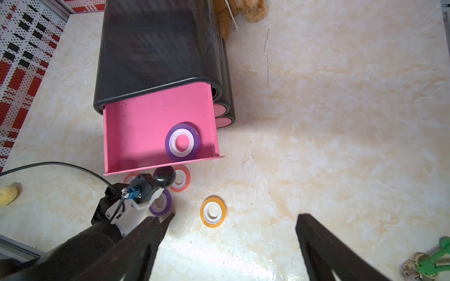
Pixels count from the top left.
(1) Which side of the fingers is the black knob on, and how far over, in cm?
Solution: left: 8.7
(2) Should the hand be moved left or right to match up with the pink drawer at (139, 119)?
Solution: left
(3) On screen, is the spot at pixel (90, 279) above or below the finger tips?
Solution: below
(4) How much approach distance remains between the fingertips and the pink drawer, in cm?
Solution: 18.2
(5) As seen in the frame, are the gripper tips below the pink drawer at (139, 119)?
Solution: yes
